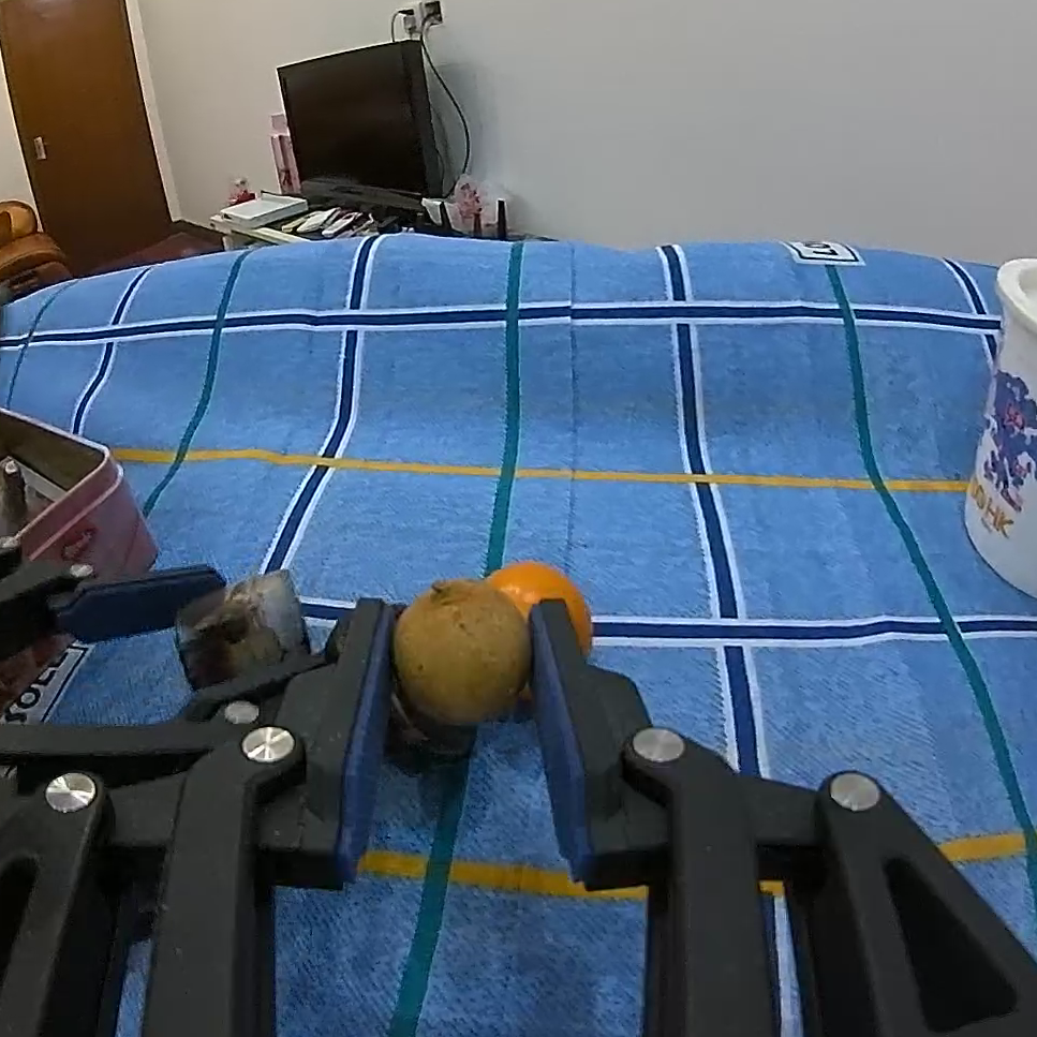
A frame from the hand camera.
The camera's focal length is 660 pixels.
Question: Width across the brownish-yellow fruit @ (x=461, y=642), please. (Unit: centimeters) No need to be exact.
Answer: The brownish-yellow fruit @ (x=461, y=642): about 2 cm.

Question: From the camera, how far is the brownish-yellow fruit @ (x=461, y=642), in centimeters? No need to be exact.
Answer: Looks like 10 cm.

